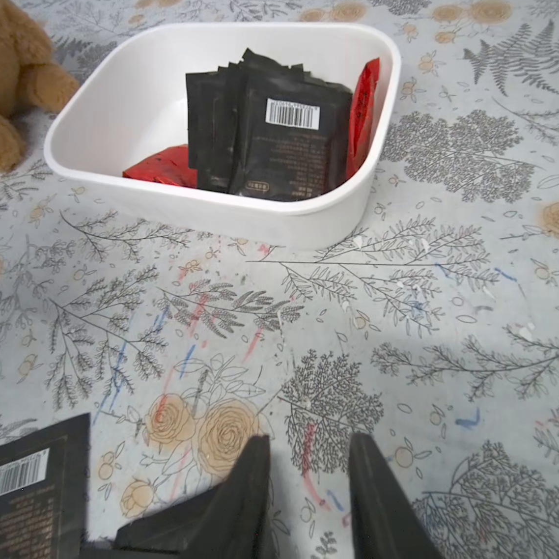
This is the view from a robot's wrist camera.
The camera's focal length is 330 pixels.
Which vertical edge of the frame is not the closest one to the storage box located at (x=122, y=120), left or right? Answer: right
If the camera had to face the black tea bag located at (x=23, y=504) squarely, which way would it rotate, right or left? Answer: left
